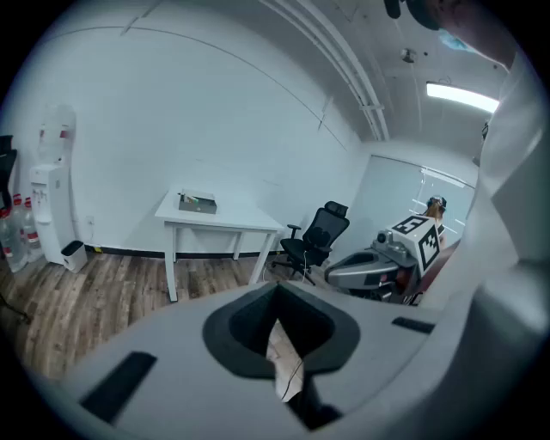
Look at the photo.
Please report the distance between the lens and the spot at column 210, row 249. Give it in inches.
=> 53.9 inches.
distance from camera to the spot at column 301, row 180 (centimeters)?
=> 174.7 centimeters.
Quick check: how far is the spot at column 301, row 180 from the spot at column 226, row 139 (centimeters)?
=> 109.2 centimeters.
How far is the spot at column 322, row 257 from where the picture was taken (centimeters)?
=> 148.2 centimeters.
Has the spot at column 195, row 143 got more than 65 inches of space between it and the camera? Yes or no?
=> No.
